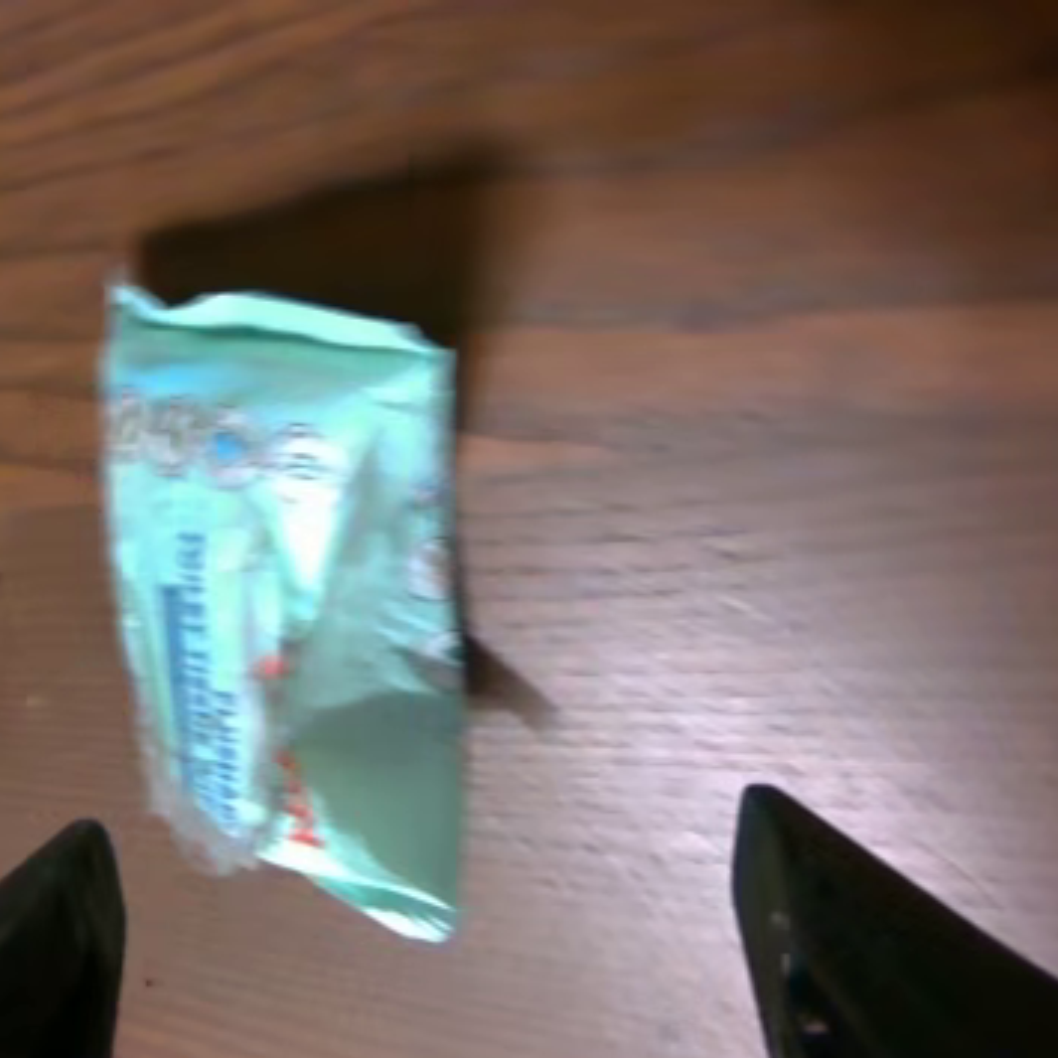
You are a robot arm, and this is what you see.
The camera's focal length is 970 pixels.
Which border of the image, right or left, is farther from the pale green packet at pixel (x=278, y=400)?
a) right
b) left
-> a
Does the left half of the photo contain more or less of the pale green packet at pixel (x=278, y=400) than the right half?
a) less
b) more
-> b
